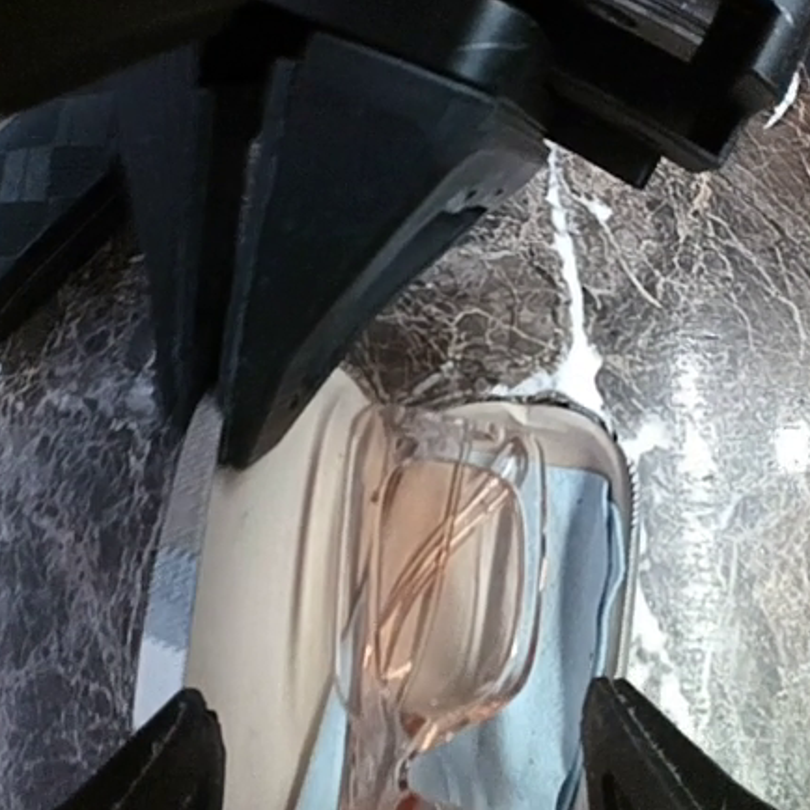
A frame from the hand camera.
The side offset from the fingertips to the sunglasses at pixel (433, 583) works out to 7 millimeters to the right.
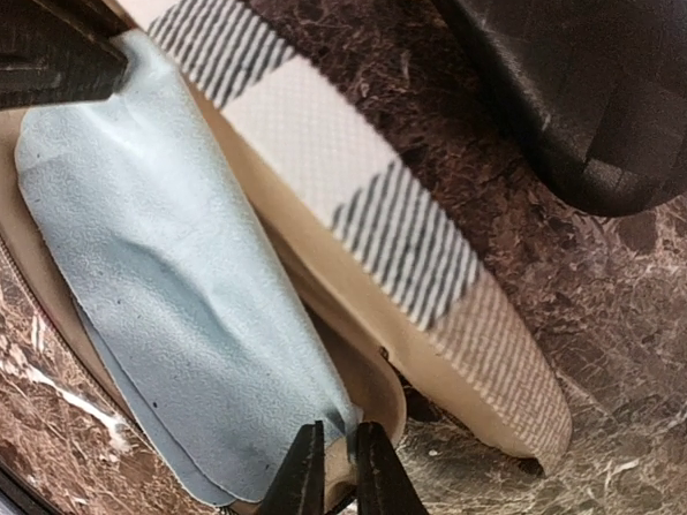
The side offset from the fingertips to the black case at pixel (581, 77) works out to 47 millimeters to the right.
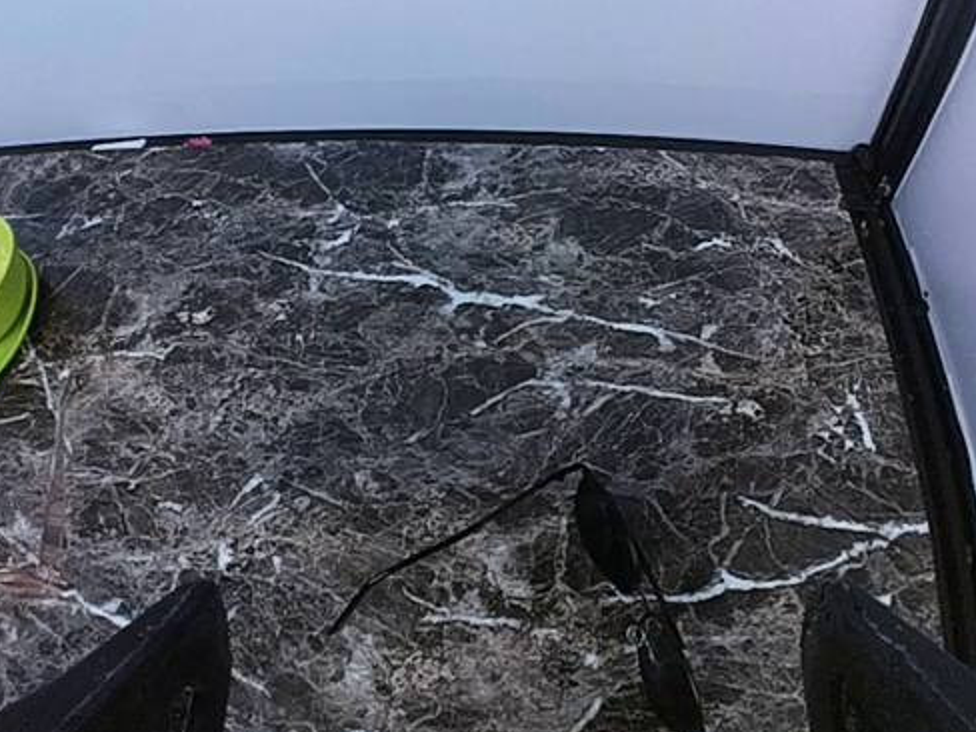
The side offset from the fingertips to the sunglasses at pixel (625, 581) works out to 55 millimeters to the right.
